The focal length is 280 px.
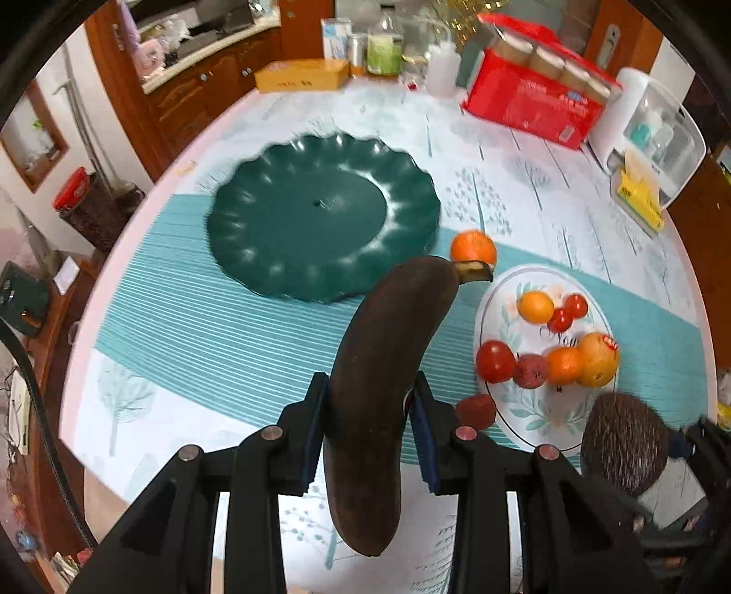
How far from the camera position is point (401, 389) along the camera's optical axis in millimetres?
100

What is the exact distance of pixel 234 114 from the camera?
393 millimetres

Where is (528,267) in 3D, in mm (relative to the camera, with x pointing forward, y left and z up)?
(267, -179, 47)

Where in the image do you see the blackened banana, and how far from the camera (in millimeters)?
(379, 374), 98 millimeters

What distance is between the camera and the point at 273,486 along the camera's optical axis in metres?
0.06

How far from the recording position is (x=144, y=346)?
215 mm

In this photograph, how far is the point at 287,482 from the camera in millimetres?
65

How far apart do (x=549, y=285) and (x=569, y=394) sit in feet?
0.39

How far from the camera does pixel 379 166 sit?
300mm

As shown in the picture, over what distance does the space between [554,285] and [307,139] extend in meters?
0.34

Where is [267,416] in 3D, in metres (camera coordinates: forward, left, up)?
(0.199, 0.075, -0.083)

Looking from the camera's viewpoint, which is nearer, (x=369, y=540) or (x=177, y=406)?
(x=369, y=540)

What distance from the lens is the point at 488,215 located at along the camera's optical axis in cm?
29.4

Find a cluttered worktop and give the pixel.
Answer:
(202, 53)

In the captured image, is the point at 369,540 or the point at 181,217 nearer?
the point at 369,540

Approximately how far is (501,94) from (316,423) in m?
0.55

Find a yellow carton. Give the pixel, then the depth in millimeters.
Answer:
(299,77), 403 millimeters

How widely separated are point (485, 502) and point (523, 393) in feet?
0.65

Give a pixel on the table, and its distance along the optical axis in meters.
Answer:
[191,328], 0.226 meters

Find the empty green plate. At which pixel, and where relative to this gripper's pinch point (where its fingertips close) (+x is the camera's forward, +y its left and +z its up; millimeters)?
[320, 215], offset (143, 44, 131)

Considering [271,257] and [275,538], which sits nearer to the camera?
[275,538]

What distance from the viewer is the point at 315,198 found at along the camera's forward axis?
28.3cm
